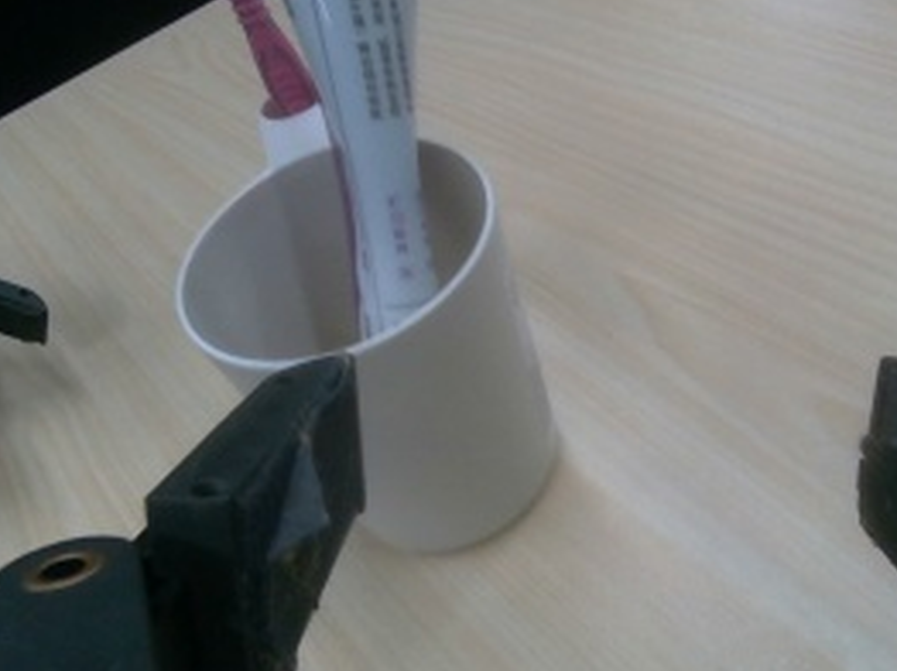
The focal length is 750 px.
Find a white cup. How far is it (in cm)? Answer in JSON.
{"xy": [460, 443], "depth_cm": 18.5}
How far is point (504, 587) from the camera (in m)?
0.213
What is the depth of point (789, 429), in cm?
22.6
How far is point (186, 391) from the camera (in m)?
0.288
